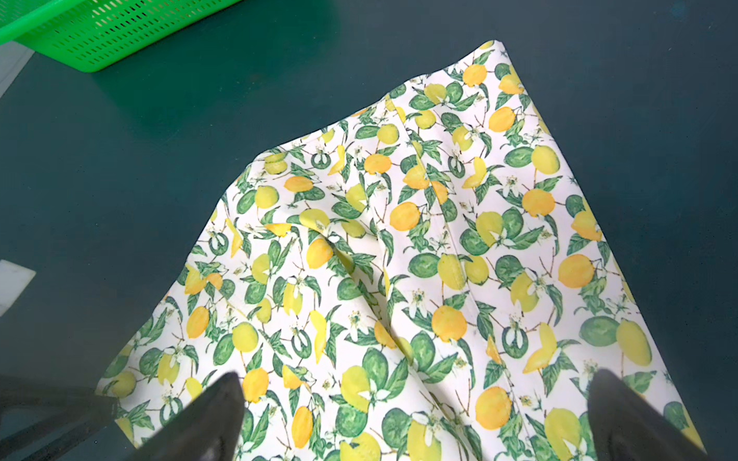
the camera and pixel (423, 255) less than 500 mm apart? Return a boolean.
true

Along the viewing direction, how far away is the green plastic basket seen at (117, 14)?
419 mm

Answer this for the image: pixel (107, 366) closer to the camera than pixel (323, 238)? Return a boolean.
false

Say how far the green plastic basket seen at (117, 14) is from pixel (323, 238).
368 mm

Which is the more faraway one, pixel (232, 431) or pixel (408, 186)?
pixel (408, 186)

